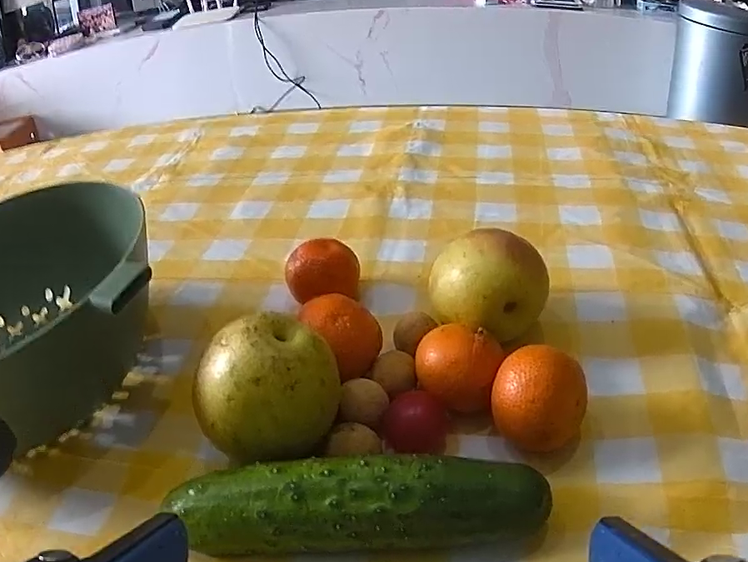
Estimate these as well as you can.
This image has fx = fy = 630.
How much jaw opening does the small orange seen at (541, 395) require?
Roughly 4.2 cm
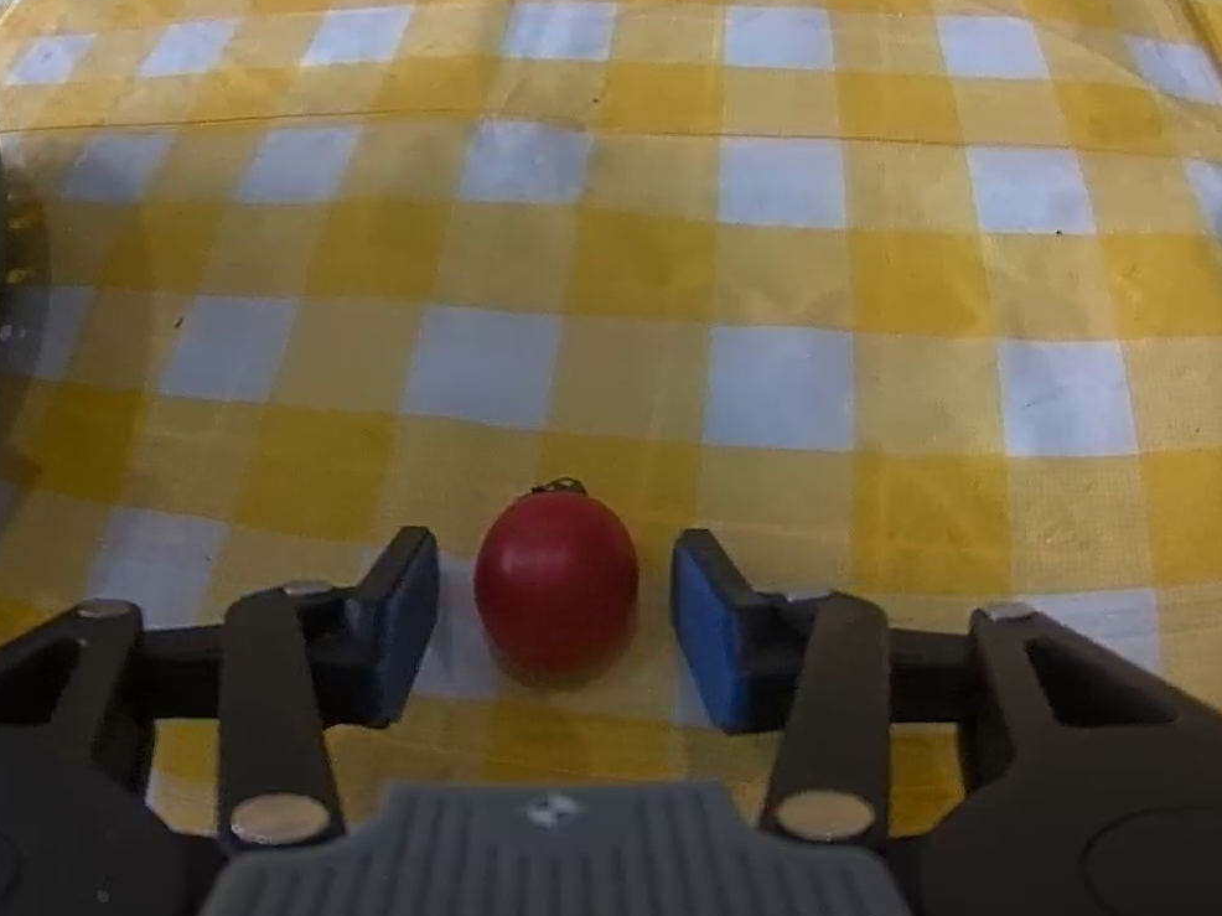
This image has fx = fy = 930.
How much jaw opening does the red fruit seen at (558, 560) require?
Roughly 2.8 cm
